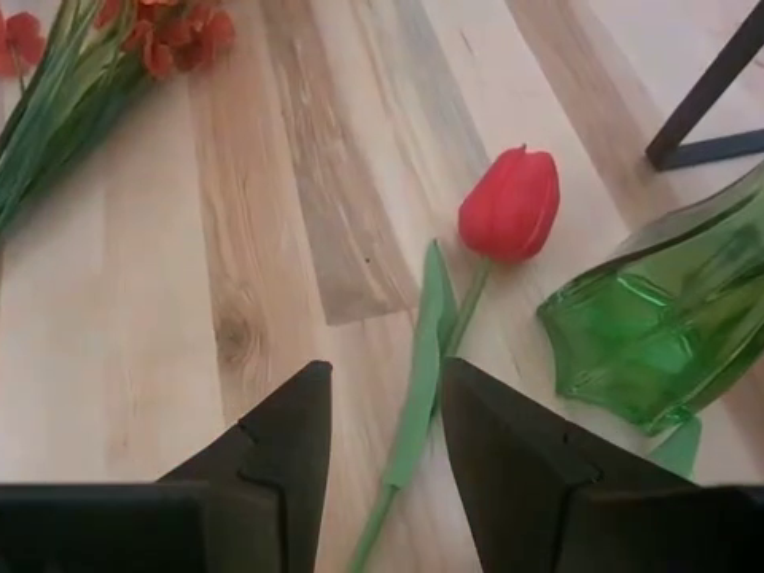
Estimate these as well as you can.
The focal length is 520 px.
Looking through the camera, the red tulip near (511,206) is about 18.9cm away.
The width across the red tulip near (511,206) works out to 3.1cm.
